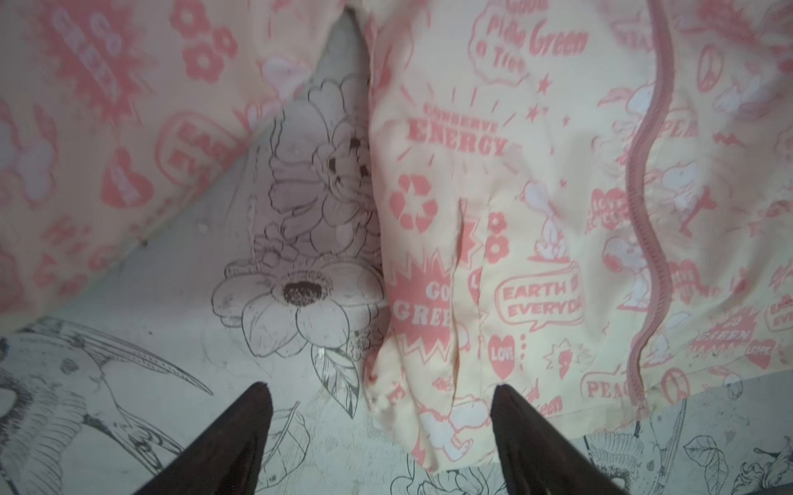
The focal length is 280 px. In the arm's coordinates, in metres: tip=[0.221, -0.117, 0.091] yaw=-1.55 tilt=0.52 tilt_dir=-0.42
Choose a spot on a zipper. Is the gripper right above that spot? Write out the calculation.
Zipper: pixel (648, 131)
Going straight down, the gripper lands at: (352, 326)
Offset right in the picture: about 0.189 m
Offset up in the picture: about 0.118 m
Picture right, in the arm's axes = (cos(yaw), sin(yaw)) = (cos(-1.55), sin(-1.55)) = (0.021, -1.000)
Picture up, in the arm's axes = (-sin(yaw), cos(yaw)) = (1.000, 0.021)
Move = offset right * picture right + offset up * picture up = 0.189 * (0.021, -1.000) + 0.118 * (1.000, 0.021) = (0.122, -0.187) m
Target = tip + move = (0.221, -0.117) + (0.122, -0.187) = (0.343, -0.304) m
Distance to move = sqrt(0.122^2 + (-0.187)^2) = 0.223 m
Lined up (within 0.02 m)? 0.223 >= 0.02, so no
